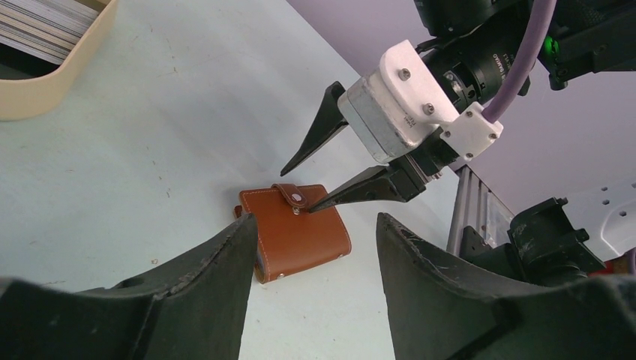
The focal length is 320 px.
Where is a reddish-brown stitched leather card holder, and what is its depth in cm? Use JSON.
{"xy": [303, 238], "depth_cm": 29.0}
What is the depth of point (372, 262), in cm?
35.4
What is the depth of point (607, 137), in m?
0.565
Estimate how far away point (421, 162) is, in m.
0.205
